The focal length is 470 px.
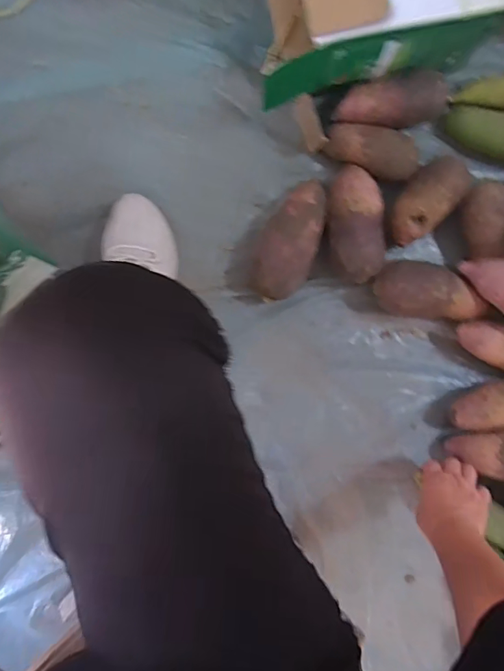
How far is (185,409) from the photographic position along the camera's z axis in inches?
11.20

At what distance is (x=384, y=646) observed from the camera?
0.693 metres

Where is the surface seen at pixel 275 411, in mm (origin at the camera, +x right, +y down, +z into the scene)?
(34, 108, 663)

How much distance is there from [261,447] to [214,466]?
375 millimetres

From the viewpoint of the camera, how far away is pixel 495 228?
64.3cm

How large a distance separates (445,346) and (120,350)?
565 mm

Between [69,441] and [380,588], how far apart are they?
631 mm

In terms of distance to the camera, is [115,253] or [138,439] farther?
[115,253]

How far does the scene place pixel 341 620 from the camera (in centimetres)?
38.1

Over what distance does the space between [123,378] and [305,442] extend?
17.55 inches

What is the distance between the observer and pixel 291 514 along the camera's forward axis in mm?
648

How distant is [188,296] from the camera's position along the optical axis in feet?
0.955

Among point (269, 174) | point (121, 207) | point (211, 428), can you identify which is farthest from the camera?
point (269, 174)

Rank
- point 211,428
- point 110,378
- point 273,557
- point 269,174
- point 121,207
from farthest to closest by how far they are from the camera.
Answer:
point 269,174 → point 121,207 → point 273,557 → point 211,428 → point 110,378

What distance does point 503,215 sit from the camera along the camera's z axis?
636mm

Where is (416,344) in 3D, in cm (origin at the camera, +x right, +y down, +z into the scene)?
(24.5, 1.4, 69.4)

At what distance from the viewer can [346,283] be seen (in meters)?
0.651

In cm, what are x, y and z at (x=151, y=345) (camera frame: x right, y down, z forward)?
(-6.0, 0.6, 27.7)

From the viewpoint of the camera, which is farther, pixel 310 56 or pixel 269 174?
pixel 269 174

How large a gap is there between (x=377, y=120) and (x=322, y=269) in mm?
216

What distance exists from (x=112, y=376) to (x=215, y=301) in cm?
39.1

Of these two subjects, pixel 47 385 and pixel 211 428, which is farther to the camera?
pixel 211 428

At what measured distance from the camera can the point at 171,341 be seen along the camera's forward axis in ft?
0.929
